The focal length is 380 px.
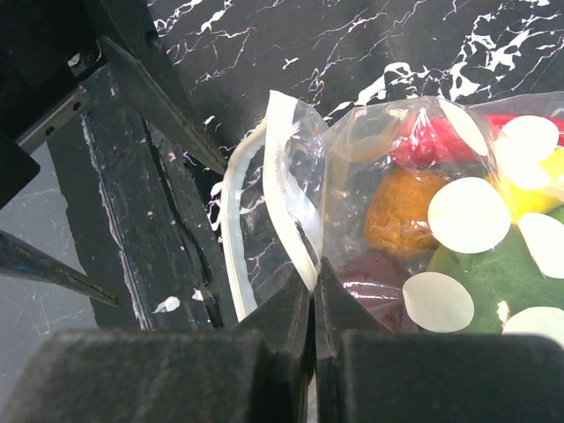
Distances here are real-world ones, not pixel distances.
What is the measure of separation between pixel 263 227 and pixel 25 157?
0.177 metres

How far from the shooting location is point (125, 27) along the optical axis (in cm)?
17.6

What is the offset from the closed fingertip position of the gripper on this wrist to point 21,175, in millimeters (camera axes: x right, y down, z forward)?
(-146, -39, 61)

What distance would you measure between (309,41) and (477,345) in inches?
13.73

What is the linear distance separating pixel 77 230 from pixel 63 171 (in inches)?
2.83

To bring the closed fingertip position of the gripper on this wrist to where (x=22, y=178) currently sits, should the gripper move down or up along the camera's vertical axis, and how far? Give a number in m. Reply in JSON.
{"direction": "up", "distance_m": 0.038}

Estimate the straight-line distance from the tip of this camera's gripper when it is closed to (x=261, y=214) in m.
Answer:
0.190

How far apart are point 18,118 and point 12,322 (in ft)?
1.089

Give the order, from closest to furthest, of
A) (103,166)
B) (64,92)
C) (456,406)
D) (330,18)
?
(456,406) < (64,92) < (330,18) < (103,166)

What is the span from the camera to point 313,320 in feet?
0.309

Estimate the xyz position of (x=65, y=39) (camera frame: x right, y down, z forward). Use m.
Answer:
(-0.097, -0.077, 0.181)

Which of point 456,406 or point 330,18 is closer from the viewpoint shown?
point 456,406

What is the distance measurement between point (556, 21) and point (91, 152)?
444 millimetres

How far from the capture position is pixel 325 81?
1.079ft

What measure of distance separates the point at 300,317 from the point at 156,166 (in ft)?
1.114

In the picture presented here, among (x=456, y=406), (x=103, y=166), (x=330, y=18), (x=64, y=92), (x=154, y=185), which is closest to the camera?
(x=456, y=406)

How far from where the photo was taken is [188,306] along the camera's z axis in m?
0.355

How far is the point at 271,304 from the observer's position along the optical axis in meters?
0.097

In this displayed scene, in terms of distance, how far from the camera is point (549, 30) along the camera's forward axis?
0.261 meters

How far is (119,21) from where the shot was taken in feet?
0.568

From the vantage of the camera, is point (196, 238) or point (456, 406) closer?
point (456, 406)

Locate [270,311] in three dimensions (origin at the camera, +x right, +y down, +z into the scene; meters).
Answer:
(-0.003, 0.024, 0.092)

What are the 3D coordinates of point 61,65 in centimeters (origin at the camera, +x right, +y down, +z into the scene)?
(-10.2, -6.7, 18.6)

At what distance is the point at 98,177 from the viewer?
418 mm

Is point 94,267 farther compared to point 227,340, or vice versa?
point 94,267

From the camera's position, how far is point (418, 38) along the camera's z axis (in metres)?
0.301

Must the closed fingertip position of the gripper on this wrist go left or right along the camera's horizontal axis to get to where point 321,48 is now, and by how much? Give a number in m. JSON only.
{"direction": "right", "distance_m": 0.023}
